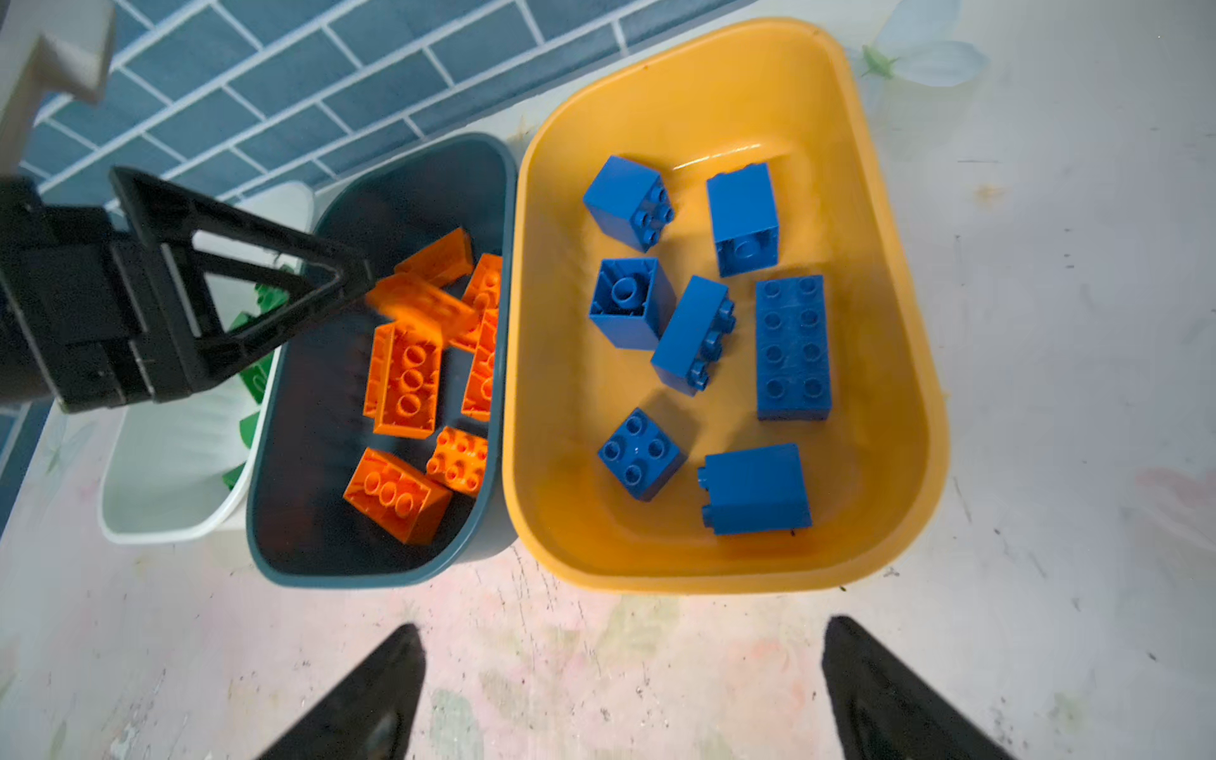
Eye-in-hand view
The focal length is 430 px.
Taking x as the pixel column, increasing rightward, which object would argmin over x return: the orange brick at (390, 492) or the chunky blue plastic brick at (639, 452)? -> the orange brick
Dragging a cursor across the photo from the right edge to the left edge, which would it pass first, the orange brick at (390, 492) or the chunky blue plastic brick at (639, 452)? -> the chunky blue plastic brick
